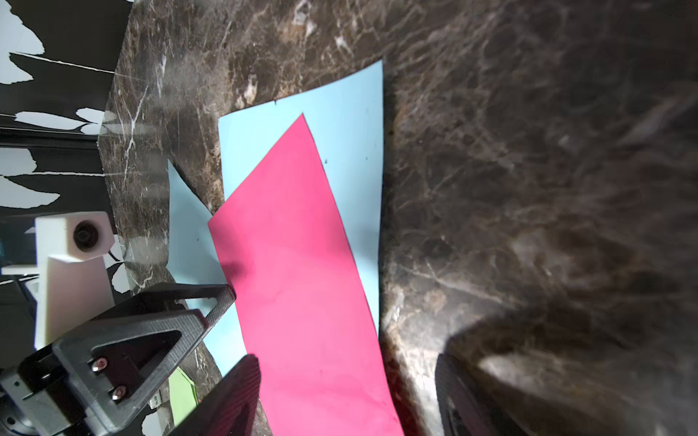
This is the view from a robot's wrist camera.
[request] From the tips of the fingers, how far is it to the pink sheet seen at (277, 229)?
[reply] 87 millimeters
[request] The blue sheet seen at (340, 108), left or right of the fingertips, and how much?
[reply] left: 3 millimeters
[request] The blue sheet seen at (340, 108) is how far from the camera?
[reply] 109 millimeters
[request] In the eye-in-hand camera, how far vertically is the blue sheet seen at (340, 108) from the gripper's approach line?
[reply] up: 82 millimeters
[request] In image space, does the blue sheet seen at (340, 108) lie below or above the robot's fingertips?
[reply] above
